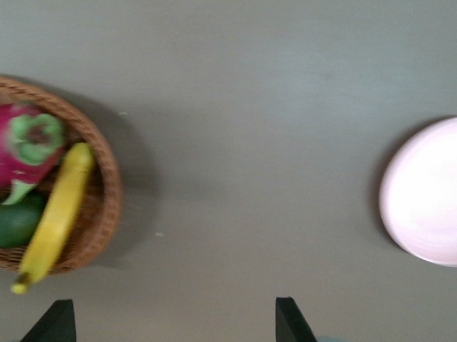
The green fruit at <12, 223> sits 34 centimeters from the gripper's fingertips.
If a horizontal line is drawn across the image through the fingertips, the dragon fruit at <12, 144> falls above it.
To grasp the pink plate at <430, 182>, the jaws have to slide right.
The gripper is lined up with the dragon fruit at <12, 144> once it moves 18 centimeters left and 7 centimeters up.
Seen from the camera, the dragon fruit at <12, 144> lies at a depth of 36 centimeters.
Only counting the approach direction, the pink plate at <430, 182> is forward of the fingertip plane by 28 centimeters.
